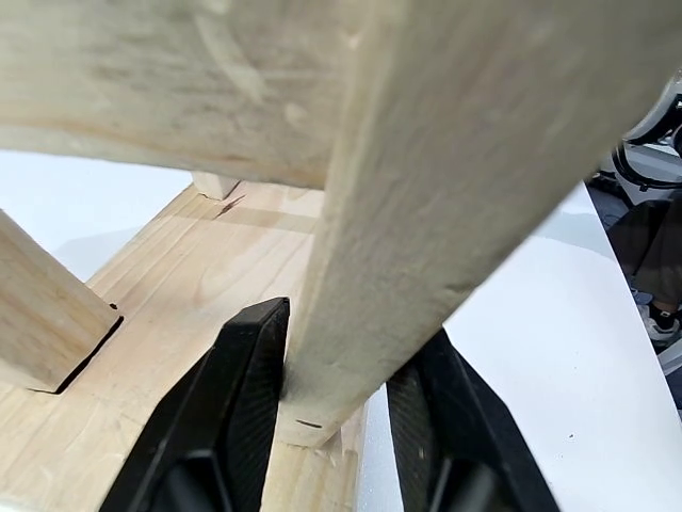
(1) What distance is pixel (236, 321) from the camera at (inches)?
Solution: ~2.9 inches.
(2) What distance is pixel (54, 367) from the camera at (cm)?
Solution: ~13.7 centimetres.
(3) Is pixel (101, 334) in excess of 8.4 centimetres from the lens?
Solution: Yep.
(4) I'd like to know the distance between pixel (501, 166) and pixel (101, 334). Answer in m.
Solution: ~0.185 metres.
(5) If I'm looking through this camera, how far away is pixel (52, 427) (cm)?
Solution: ~12.9 centimetres.
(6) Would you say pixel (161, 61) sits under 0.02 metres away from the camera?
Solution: Nope.
